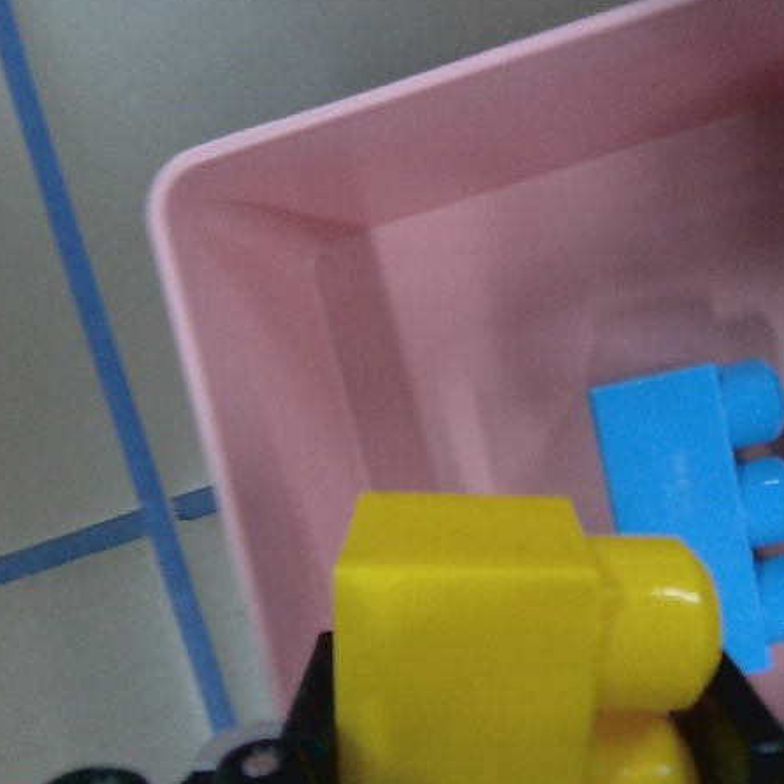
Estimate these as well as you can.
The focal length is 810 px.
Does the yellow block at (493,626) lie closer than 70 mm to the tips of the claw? Yes
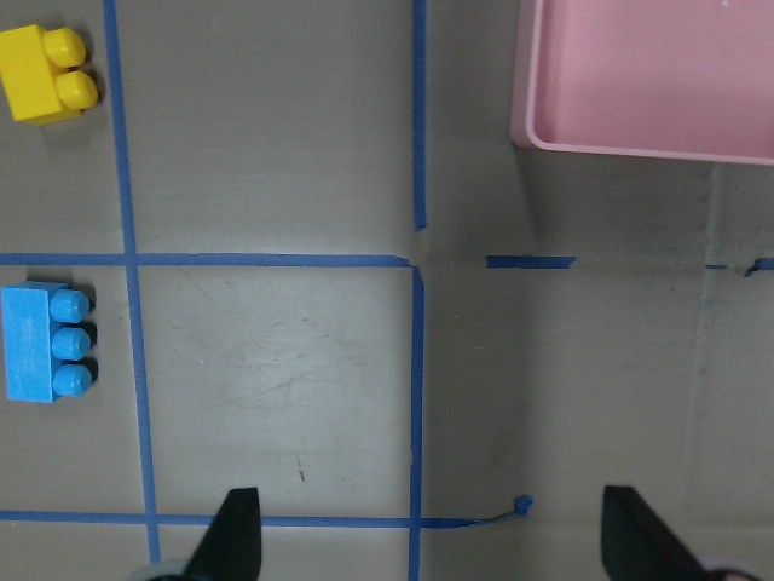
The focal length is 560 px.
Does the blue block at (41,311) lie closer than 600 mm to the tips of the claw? Yes
